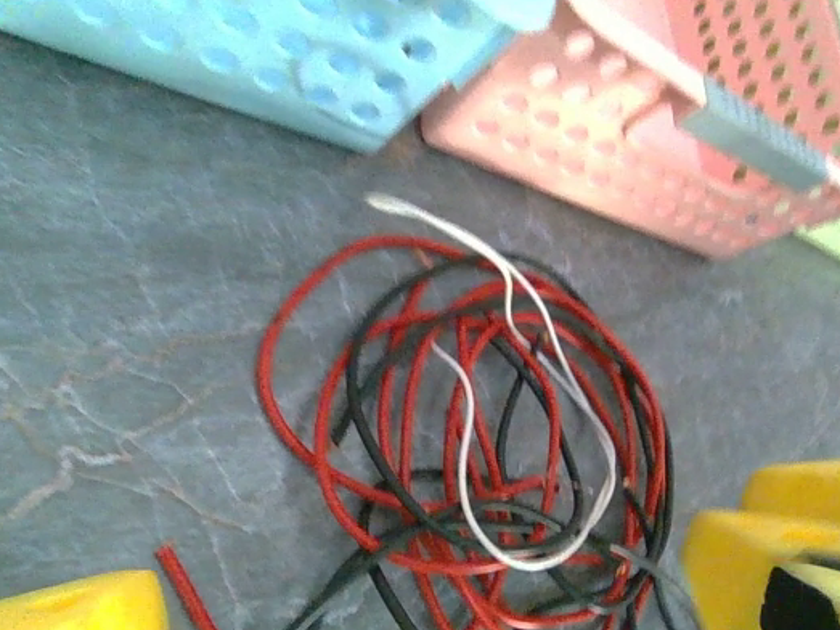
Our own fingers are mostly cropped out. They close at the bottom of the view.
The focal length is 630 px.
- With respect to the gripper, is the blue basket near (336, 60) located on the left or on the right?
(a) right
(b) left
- b
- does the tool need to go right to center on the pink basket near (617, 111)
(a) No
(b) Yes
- b
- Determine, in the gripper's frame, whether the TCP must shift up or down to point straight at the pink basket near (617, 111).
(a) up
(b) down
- a
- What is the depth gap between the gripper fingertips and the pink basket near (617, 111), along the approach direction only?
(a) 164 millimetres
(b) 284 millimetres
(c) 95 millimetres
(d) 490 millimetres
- a
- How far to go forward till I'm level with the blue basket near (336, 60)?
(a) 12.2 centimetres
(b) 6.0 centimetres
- a
